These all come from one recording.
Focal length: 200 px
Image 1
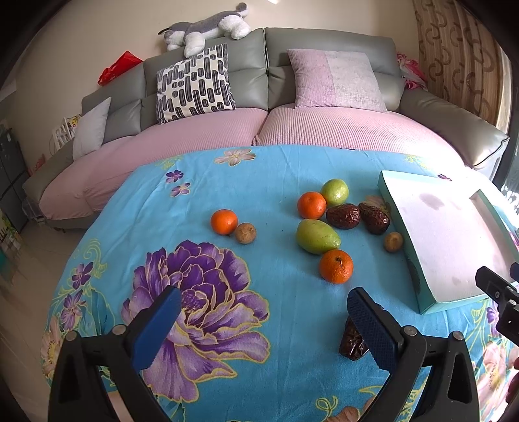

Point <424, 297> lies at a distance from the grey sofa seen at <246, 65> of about 1.157 metres.
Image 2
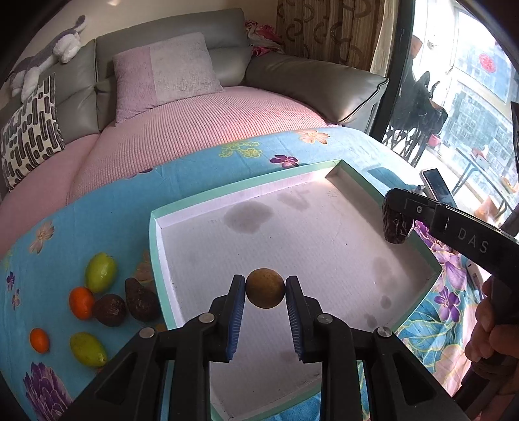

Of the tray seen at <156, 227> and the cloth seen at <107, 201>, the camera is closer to the tray.
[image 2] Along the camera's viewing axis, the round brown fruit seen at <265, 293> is 0.115 metres out.
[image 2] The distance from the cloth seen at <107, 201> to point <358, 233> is 0.385 metres.
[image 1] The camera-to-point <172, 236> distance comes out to 0.263 metres.
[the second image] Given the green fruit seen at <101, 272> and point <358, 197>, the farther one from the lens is point <358, 197>.
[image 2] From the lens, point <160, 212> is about 0.211 metres away.
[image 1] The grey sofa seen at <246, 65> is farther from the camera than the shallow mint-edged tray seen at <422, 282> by 0.632 metres.
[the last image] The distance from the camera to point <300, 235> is 0.232 metres.
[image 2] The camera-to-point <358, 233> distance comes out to 0.237 metres.
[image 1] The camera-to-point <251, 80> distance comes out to 0.795 metres.
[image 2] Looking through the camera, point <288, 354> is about 0.152 metres away.
